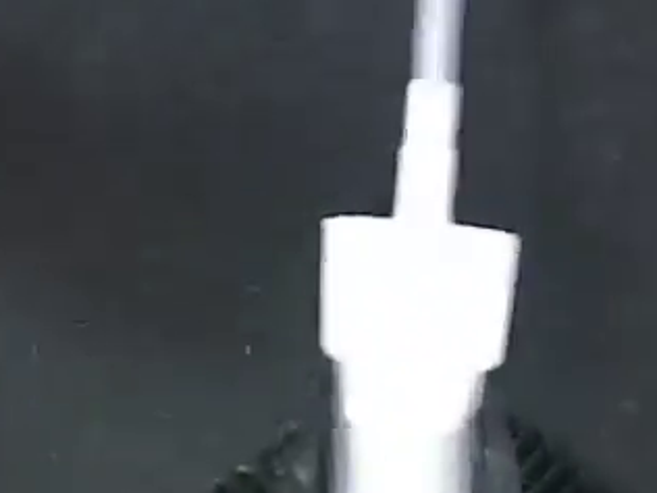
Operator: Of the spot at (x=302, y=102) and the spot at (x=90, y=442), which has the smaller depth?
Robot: spot at (x=302, y=102)
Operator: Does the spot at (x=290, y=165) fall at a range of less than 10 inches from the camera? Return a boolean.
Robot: True
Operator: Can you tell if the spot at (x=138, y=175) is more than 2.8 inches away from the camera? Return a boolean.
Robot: True
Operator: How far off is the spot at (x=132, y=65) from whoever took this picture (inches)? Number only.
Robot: 5.7
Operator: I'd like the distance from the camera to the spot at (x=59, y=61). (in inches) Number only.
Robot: 5.7
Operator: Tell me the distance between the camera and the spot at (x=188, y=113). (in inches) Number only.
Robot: 5.7
